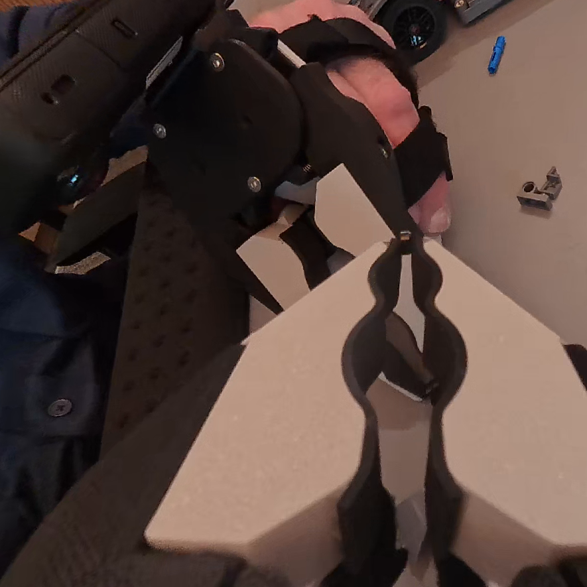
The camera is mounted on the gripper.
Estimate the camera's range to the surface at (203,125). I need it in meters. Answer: about 0.206 m
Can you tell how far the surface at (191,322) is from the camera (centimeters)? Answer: about 33.6 cm
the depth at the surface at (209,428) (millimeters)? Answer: about 82 mm
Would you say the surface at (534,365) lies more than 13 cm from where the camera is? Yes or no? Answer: no
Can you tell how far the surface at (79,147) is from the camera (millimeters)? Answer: about 142 mm
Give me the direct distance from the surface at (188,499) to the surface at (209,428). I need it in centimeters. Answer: about 1.2 cm
